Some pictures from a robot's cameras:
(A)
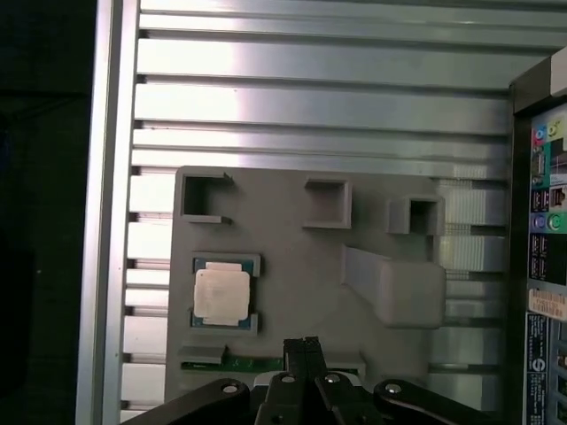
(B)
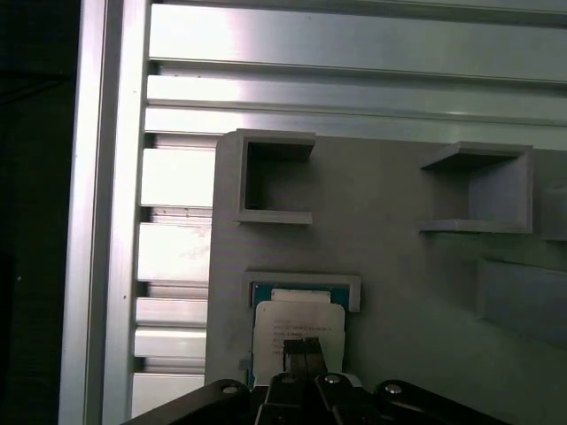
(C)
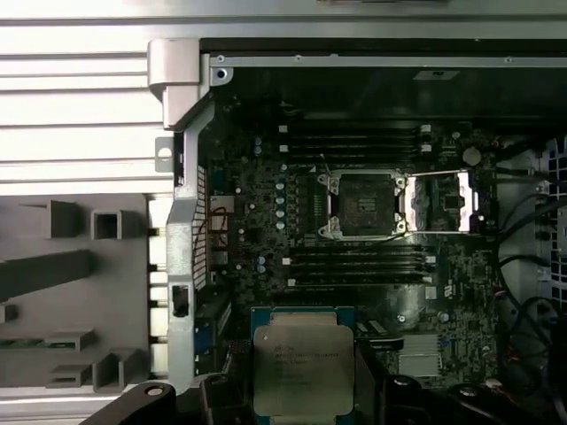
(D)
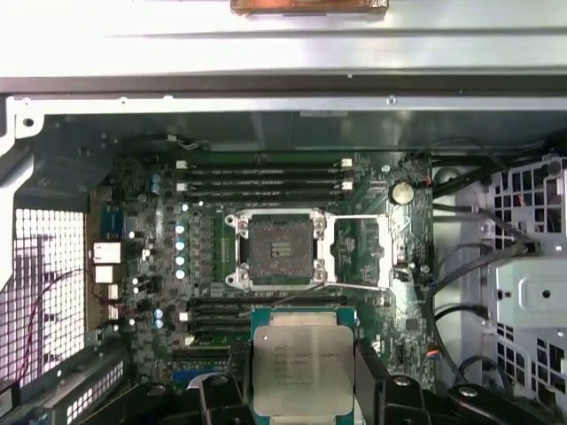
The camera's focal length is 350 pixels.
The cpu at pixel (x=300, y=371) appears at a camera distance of 5.9 inches.
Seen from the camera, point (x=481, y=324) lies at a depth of 13.4 inches.
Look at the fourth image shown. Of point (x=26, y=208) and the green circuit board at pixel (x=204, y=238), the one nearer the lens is point (x=26, y=208).
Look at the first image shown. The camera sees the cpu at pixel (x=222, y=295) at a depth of 10.9 inches.
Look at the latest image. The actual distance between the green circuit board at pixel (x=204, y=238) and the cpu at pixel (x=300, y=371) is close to 7.7 inches.
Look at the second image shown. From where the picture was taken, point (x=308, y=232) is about 7.2 inches away.
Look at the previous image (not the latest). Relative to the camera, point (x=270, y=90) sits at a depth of 11.1 inches.
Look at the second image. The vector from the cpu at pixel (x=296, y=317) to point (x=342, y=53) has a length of 5.6 inches.
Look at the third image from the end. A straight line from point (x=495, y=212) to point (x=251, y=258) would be 4.7 inches long.
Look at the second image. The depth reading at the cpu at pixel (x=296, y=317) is 6.5 inches.
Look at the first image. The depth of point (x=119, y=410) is 11.6 inches.
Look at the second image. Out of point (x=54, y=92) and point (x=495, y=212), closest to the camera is point (x=495, y=212).
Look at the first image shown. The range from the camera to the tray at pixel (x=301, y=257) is 11.5 inches.
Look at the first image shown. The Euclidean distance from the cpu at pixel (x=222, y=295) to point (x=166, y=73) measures 7.7 inches.
